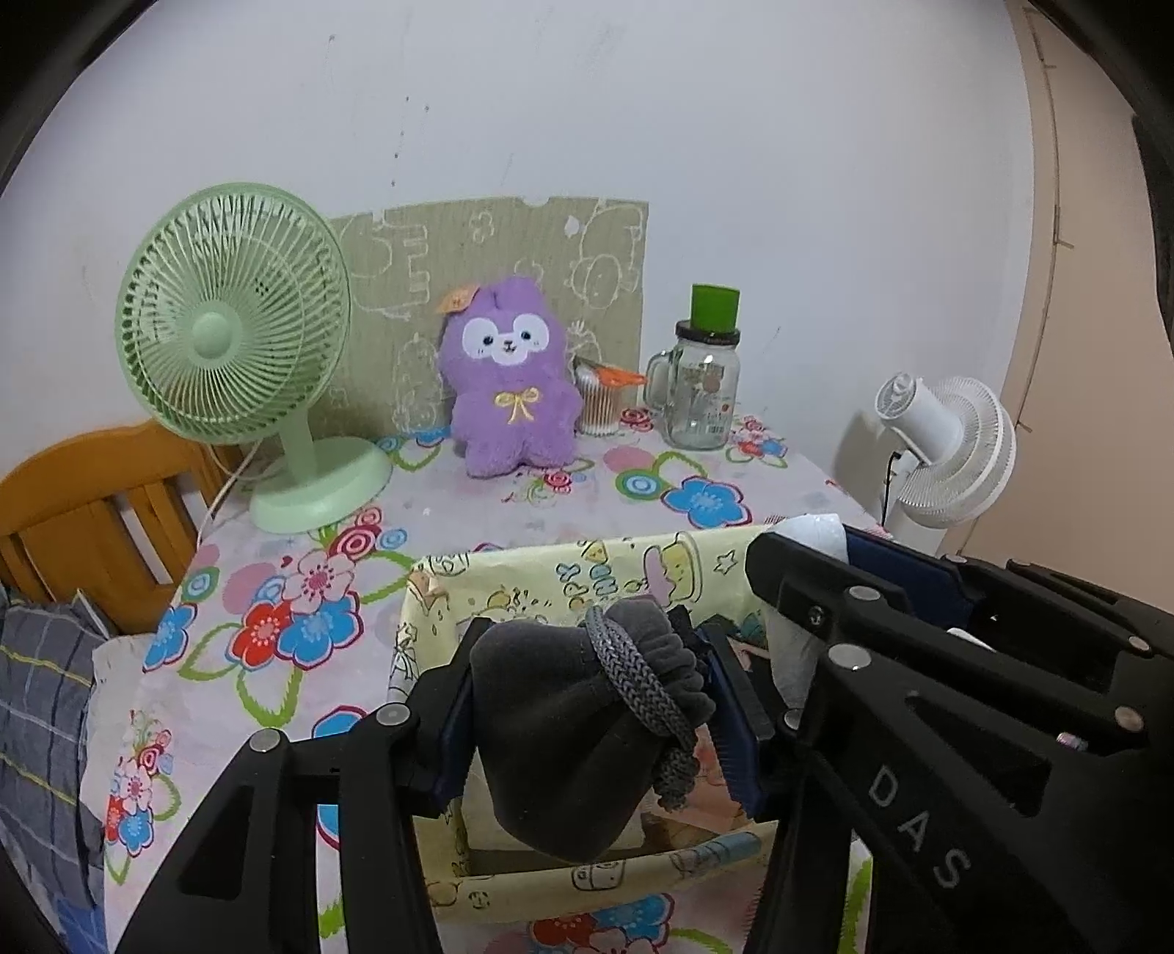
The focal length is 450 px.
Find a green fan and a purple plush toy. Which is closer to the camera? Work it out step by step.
Green fan: pixel (234, 299), depth ≈ 21.1 cm
Purple plush toy: pixel (503, 349), depth ≈ 42.3 cm
Comparison: 21.1 < 42.3
Answer: green fan
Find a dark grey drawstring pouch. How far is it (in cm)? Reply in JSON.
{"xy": [588, 717], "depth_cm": 7.8}
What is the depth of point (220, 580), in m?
0.305
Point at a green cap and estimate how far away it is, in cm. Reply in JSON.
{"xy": [715, 306], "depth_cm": 41.7}
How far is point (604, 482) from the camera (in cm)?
44.6
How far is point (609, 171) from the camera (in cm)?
41.9
